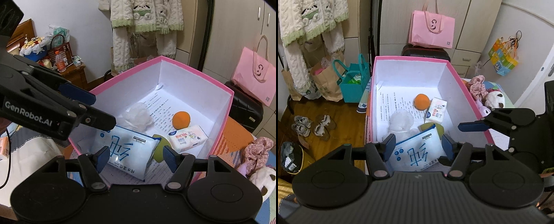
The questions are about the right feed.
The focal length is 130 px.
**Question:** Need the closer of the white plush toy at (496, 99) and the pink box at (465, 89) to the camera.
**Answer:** The pink box.

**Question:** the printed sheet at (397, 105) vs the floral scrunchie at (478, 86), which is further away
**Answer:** The floral scrunchie.

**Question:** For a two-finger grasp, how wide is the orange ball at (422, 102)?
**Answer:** 4.3 cm.

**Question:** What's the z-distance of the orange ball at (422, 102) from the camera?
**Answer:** 33.2 cm.

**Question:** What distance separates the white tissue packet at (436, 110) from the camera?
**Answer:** 33.2 cm.

